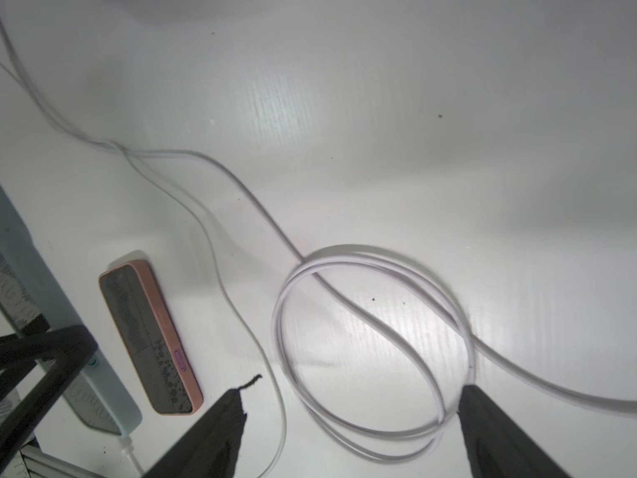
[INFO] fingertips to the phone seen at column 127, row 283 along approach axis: 0.160 metres.
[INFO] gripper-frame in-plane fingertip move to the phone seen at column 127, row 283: Left by 0.215 metres / down by 0.061 metres.
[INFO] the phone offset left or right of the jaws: Left by 0.215 metres.
